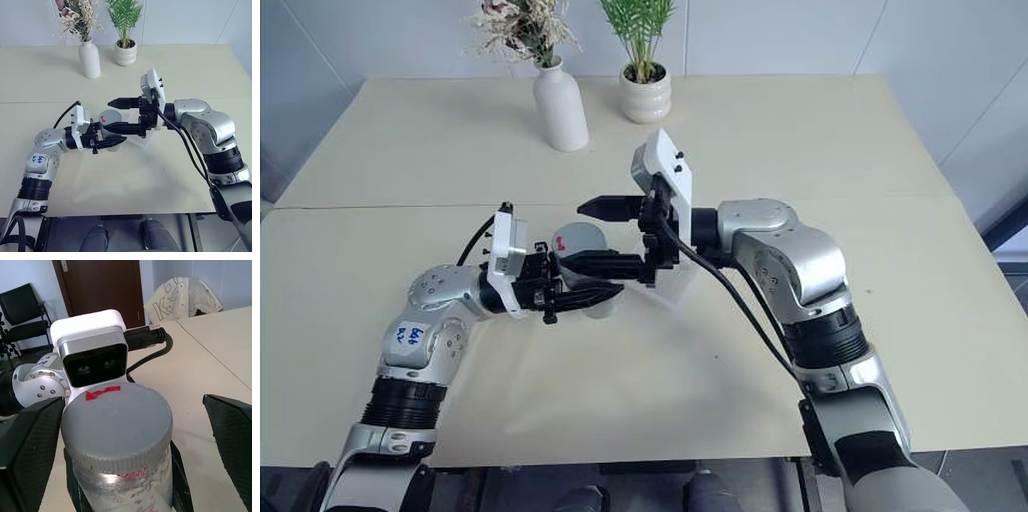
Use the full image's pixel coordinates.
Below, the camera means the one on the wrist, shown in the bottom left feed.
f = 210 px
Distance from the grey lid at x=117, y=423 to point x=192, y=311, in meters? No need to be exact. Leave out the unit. 1.17
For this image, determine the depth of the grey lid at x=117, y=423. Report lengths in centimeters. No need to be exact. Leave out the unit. 8
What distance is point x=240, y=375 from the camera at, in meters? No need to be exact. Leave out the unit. 0.38
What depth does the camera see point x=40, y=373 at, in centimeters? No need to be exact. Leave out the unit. 21
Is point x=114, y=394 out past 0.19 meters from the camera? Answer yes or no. no
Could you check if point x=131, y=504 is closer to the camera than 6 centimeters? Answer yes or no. no
